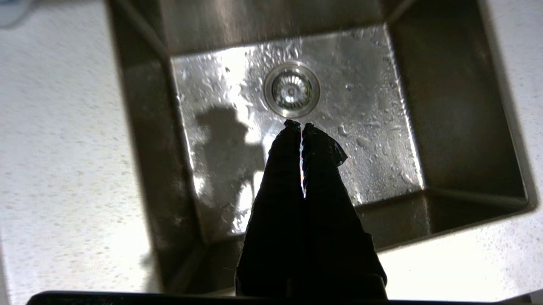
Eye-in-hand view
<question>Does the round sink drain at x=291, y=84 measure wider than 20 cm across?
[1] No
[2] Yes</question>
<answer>1</answer>
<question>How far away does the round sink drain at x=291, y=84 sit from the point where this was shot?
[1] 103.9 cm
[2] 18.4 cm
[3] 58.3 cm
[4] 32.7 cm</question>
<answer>3</answer>
